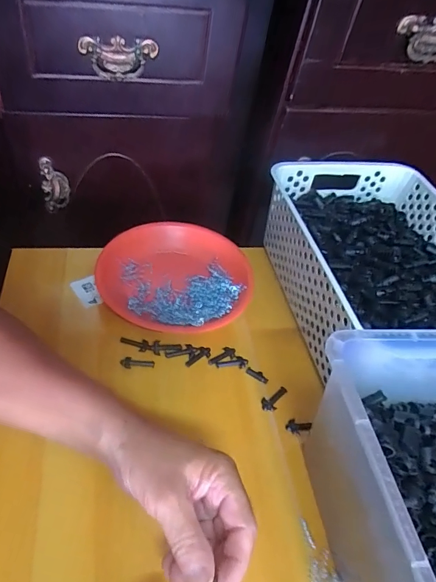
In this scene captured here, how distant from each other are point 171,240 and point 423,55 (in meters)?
0.364

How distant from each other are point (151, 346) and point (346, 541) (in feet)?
0.827

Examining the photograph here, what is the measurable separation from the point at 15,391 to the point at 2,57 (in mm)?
393

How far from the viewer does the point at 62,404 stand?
12.19 inches

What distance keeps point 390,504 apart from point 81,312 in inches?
21.27

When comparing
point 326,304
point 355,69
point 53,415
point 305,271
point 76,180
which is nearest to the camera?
point 53,415

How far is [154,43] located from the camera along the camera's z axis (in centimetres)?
46.1

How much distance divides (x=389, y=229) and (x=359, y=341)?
0.275 m

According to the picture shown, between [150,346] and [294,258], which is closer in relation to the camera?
[150,346]

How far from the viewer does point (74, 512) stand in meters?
0.301

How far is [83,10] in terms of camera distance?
436 millimetres

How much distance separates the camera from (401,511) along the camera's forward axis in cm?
21.9

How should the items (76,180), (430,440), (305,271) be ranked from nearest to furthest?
(430,440) → (305,271) → (76,180)

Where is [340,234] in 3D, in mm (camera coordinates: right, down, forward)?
(157, -71, 550)

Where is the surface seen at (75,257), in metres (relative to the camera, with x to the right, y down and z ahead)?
(-0.229, -0.051, 0.606)

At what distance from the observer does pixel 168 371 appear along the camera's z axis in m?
0.421

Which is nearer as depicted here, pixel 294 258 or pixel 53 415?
pixel 53 415

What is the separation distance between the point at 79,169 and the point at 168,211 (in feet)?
0.522

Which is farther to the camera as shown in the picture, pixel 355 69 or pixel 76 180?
pixel 76 180

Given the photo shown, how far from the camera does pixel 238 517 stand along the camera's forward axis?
0.266 meters

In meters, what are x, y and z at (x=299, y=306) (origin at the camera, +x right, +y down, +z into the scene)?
(0.094, 0.021, 0.484)

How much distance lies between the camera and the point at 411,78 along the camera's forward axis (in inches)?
20.98

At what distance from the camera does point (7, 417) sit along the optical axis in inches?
12.69
